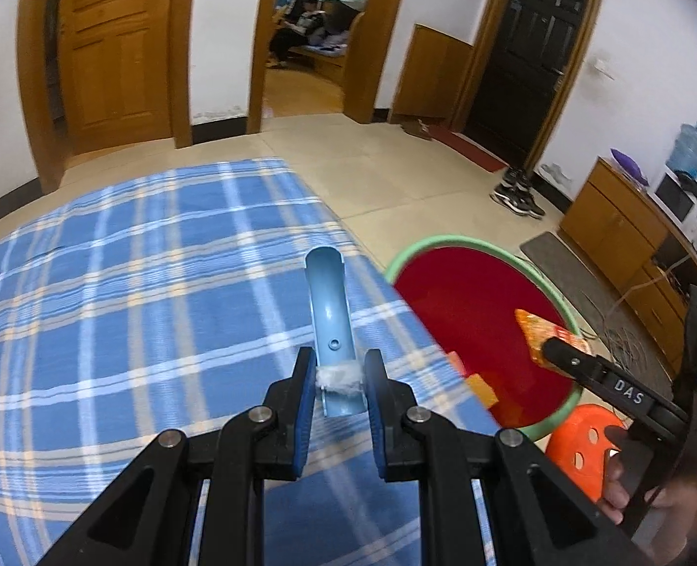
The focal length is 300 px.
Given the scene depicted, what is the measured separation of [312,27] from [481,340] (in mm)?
4470

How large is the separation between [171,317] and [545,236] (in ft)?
6.119

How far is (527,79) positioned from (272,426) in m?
2.827

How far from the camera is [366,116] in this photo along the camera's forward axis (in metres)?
2.070

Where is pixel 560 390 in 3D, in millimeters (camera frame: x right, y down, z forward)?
(226, 115, 249)

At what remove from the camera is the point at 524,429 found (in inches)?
7.66

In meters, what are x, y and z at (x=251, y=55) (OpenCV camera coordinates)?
(-0.531, -1.254, 1.258)

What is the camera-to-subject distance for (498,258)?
13.76 inches

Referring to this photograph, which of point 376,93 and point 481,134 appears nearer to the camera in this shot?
point 376,93

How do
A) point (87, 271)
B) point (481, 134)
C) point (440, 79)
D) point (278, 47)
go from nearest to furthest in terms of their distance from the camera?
1. point (87, 271)
2. point (440, 79)
3. point (481, 134)
4. point (278, 47)

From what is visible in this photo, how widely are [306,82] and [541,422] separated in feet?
11.599

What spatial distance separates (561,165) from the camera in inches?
69.03

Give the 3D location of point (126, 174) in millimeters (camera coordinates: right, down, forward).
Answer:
(-1166, -568, 1200)

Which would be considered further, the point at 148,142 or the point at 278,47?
the point at 278,47

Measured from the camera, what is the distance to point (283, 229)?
274 millimetres

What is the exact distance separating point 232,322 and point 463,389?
0.175 meters

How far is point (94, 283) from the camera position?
19.2cm

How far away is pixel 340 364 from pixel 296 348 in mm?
95

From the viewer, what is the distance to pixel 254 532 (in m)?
0.040

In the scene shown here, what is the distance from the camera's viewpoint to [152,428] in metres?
0.140

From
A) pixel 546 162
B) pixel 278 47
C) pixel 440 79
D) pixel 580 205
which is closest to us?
pixel 580 205

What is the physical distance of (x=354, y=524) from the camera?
0.130 metres

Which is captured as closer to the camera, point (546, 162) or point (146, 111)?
point (146, 111)
